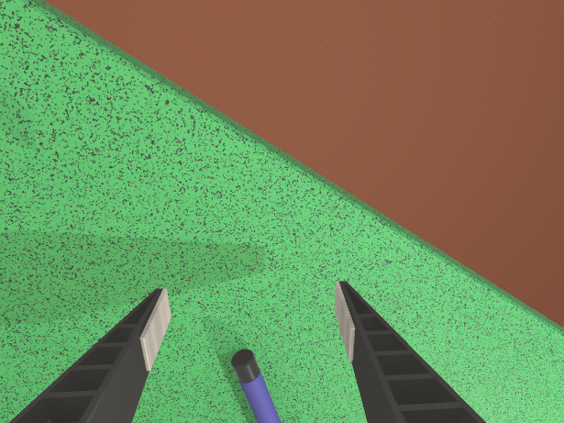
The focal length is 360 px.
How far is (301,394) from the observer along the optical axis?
0.858ft

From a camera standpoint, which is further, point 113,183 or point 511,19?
point 511,19

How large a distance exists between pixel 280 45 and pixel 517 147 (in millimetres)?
863

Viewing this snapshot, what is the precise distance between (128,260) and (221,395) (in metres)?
0.119

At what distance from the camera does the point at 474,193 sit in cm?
126.7

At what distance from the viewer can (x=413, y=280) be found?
23.7 centimetres

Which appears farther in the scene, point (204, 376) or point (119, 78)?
point (204, 376)

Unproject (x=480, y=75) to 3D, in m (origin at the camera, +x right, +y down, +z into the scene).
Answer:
(0.605, -0.414, 1.110)

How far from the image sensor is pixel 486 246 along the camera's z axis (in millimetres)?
1363

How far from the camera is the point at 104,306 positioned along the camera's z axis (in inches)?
8.33

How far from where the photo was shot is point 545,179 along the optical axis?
4.222 feet

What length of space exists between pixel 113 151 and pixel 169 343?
0.122 m

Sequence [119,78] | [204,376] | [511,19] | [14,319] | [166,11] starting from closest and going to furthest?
[119,78] < [14,319] < [204,376] < [166,11] < [511,19]

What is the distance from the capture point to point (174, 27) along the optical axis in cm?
94.8

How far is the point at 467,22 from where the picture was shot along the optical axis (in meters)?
1.046

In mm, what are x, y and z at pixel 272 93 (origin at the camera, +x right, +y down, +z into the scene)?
(-27, -338, 1043)

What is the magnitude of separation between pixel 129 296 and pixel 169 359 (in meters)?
0.052
